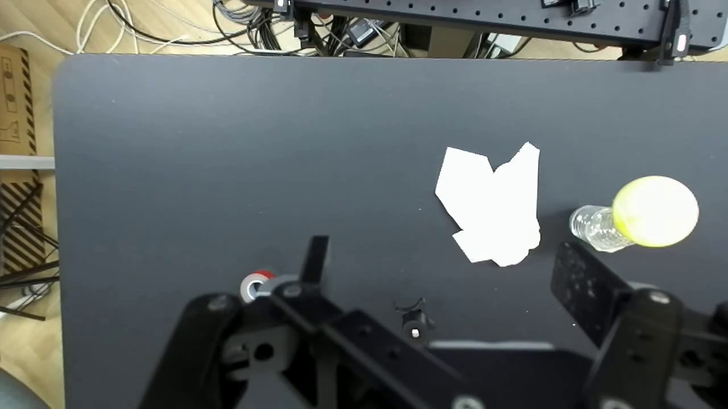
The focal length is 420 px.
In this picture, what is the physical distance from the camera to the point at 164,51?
151.0cm

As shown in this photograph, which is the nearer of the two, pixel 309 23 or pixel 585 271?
pixel 585 271

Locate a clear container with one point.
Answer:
(597, 228)

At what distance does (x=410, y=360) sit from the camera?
0.082m

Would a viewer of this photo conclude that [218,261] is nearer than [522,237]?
No

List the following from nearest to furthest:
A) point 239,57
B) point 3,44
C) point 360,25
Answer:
point 239,57
point 360,25
point 3,44

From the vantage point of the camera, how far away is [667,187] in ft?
1.347

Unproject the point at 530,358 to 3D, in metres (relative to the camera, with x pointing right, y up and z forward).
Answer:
(0.037, -0.034, 0.094)

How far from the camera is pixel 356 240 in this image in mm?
624

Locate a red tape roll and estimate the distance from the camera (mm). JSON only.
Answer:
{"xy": [247, 286], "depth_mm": 625}

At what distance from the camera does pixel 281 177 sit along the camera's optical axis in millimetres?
627

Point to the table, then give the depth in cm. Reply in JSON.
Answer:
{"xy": [227, 158], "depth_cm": 63.3}

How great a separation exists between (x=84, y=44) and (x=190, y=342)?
185.7 centimetres

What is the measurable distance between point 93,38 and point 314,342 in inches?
73.00

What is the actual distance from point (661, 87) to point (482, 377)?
2.072 ft

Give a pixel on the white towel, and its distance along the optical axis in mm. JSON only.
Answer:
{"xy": [494, 211], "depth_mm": 597}

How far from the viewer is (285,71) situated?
2.001ft

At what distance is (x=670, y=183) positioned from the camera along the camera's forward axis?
1.351ft

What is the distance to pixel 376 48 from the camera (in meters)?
1.149

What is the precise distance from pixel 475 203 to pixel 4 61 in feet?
5.658

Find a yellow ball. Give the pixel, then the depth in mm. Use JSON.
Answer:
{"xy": [657, 211], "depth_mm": 408}

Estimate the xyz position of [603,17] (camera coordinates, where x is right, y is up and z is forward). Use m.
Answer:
(0.312, 0.249, 0.550)
